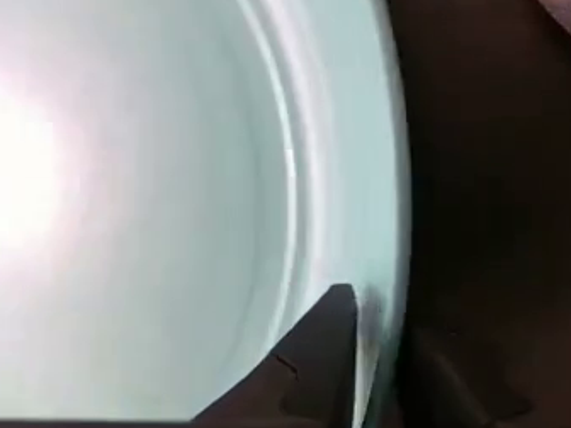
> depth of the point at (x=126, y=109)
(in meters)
0.141 meters
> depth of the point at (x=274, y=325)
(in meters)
0.131 meters
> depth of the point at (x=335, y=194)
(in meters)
0.119 meters
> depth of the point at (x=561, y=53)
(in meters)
0.109 meters
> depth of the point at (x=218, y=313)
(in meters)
0.139 meters
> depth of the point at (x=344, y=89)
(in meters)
0.114 meters
